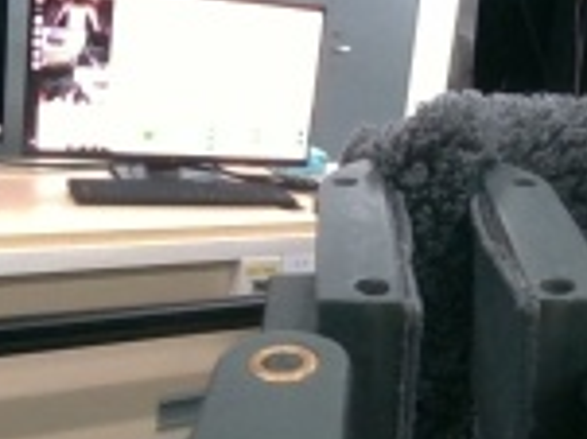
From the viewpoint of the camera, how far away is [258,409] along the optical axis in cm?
6.6

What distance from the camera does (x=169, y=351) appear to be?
1539 millimetres

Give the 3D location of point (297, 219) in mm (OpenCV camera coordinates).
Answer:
(9, -1, 1602)

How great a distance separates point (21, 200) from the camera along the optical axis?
4.989 ft

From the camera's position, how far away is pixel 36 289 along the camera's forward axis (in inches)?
53.00

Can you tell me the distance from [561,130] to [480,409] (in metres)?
0.049

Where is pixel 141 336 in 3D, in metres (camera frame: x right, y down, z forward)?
(-0.195, 0.151, 1.116)

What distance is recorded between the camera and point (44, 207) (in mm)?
1486

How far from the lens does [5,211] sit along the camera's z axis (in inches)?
56.68

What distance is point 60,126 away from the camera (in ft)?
5.509

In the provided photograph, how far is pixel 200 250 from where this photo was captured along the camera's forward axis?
4.796 feet

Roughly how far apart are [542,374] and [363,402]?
17mm

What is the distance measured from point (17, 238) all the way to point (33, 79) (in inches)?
16.99

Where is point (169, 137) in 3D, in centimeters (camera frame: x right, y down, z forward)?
(-25.6, -17.1, 176.7)

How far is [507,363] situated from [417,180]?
0.030 meters

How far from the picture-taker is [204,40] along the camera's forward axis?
5.707ft

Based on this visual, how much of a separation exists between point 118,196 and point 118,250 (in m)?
0.198
